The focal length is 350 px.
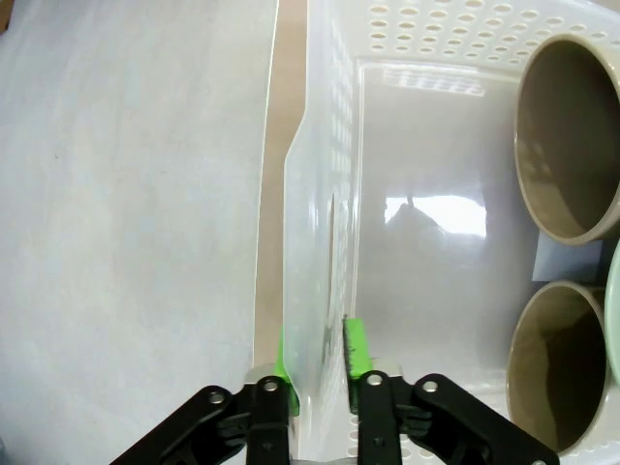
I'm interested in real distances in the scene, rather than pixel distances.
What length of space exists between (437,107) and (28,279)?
1.71 meters

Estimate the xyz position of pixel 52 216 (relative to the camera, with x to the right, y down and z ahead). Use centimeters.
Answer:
(-100.4, -8.2, 111.8)

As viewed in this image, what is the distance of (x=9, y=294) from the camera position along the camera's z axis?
4.173 feet

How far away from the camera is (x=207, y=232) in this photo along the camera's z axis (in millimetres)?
987

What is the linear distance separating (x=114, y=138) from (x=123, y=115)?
3.13 inches

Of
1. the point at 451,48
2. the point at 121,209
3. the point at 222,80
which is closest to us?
the point at 451,48

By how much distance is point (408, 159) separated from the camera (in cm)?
16.5

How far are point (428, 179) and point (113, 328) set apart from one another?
1280 mm

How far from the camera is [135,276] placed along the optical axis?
41.84 inches

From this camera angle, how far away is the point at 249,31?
2.893 feet

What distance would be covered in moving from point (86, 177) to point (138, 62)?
43.5cm

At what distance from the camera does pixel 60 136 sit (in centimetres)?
106.0

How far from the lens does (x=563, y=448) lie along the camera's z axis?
0.11 m

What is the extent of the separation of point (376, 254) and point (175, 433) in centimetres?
12.3

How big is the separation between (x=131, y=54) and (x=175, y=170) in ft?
1.50

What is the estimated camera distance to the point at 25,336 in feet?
4.22

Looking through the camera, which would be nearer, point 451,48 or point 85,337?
point 451,48

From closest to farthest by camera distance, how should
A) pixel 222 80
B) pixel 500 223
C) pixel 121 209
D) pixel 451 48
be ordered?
1. pixel 451 48
2. pixel 500 223
3. pixel 222 80
4. pixel 121 209

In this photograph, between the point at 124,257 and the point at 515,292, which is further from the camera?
the point at 124,257

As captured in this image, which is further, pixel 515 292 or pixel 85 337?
pixel 85 337

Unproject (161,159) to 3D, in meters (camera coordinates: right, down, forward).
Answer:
(-0.445, -0.235, 0.978)

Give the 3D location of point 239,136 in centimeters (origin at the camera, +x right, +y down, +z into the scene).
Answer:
(-18.9, -27.6, 92.0)

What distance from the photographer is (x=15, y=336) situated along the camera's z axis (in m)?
1.32
